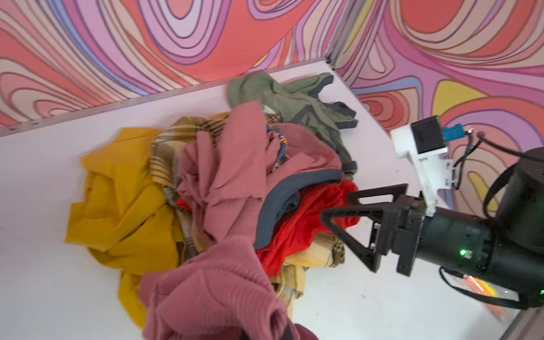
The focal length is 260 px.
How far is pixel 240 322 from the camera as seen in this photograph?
0.252ft

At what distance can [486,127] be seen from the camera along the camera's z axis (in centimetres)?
56.1

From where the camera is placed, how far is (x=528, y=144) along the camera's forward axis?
51.1 centimetres

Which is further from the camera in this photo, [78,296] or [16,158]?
[16,158]

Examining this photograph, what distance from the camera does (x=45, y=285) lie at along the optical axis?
0.343 m

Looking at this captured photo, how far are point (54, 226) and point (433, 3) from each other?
81.5cm

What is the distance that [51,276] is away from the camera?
35.0 cm

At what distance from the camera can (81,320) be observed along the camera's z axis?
0.333m

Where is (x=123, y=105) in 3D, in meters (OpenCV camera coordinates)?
(-0.315, -0.127, 0.542)

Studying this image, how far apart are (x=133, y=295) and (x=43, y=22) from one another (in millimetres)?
410

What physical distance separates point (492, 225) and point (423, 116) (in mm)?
474

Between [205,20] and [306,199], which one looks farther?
[205,20]

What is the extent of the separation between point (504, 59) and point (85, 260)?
79.0 cm

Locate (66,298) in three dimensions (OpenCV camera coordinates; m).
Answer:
(-0.285, 0.166, 0.342)

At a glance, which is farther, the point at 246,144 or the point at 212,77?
the point at 212,77

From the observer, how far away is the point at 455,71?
0.576 metres

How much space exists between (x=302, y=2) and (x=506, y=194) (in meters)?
0.577

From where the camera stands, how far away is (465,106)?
0.581 meters

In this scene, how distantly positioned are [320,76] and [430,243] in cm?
44.9

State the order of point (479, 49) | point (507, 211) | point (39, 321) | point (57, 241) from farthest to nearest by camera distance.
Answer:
point (479, 49) > point (57, 241) > point (39, 321) > point (507, 211)

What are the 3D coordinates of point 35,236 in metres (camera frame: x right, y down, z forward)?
(-0.353, 0.093, 0.369)

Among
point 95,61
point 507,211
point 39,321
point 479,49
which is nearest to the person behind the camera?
point 507,211

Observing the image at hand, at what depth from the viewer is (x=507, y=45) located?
496mm
